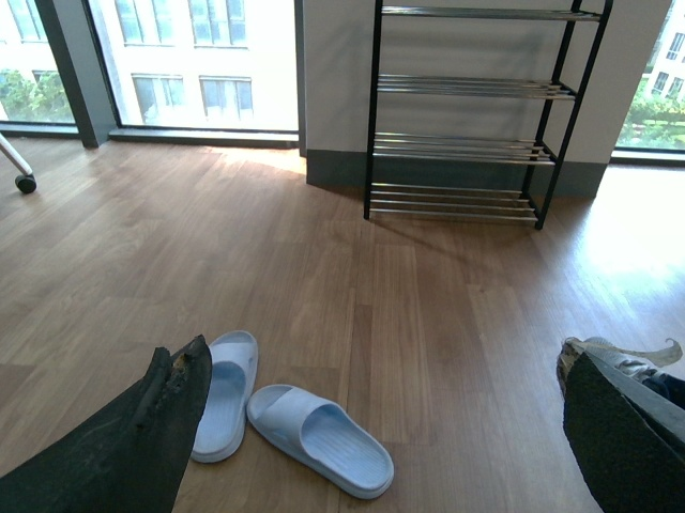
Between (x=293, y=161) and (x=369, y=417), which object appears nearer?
(x=369, y=417)

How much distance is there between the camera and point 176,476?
0.084 meters

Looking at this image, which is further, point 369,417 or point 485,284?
point 485,284

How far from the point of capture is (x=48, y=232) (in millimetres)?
1130

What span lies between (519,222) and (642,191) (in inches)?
20.77

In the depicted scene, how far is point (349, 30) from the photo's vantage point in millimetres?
1147

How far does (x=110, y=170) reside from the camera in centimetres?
149.2

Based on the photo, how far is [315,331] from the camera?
81.2 centimetres

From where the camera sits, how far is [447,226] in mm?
1166

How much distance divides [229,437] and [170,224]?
72.3 centimetres

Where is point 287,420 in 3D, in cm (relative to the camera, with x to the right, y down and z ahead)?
(-7.8, 22.5, 60.7)

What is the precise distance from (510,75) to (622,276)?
2.074ft

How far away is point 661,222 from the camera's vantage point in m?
1.196

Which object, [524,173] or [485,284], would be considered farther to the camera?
[524,173]

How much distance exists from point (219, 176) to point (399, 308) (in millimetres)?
873

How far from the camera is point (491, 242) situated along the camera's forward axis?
43.13 inches

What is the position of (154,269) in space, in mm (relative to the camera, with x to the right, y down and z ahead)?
(-434, 17, 984)

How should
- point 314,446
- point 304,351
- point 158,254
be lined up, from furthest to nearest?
point 158,254 → point 304,351 → point 314,446

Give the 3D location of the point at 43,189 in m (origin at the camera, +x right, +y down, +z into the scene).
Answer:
(-0.955, -0.233, 1.351)

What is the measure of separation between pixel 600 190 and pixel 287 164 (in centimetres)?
106.0

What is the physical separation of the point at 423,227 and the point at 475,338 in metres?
0.430

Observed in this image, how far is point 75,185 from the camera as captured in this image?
4.543 ft

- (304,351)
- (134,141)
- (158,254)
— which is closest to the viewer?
(304,351)
